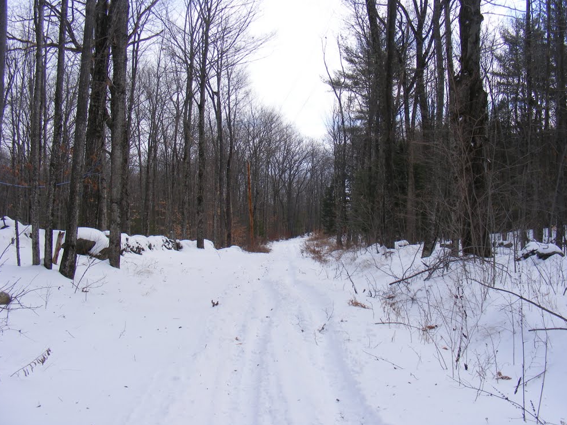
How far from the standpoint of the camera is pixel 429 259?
7.17m

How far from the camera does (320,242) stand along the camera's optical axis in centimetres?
2486

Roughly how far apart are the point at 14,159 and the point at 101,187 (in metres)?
12.4

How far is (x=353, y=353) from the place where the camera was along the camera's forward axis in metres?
3.84

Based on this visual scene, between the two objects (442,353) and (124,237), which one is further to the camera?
(124,237)

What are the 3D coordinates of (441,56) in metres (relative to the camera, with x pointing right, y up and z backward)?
(4.95, 4.88, -10.01)

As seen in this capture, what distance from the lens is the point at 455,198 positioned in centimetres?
622

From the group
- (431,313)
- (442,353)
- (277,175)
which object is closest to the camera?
(442,353)

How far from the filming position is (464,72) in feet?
22.8

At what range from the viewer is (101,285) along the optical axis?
20.8ft

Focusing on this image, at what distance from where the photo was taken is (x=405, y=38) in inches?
570

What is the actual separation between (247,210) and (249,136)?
9.53 m

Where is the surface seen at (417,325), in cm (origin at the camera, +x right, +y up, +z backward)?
(196, -165, -467)

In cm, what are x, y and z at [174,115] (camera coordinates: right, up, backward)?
(-757, 673, -2251)

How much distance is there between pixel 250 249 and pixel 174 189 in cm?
1095

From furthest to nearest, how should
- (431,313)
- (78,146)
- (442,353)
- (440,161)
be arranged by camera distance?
1. (440,161)
2. (78,146)
3. (431,313)
4. (442,353)

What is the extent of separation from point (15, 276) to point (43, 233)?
3.21 m

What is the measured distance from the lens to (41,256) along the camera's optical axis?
267 inches

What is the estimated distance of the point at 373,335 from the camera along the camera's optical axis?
4.41 metres

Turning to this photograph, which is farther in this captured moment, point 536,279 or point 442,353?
point 536,279

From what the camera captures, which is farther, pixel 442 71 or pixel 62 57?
pixel 442 71

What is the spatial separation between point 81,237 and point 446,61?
1074 centimetres

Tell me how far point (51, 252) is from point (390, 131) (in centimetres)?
946
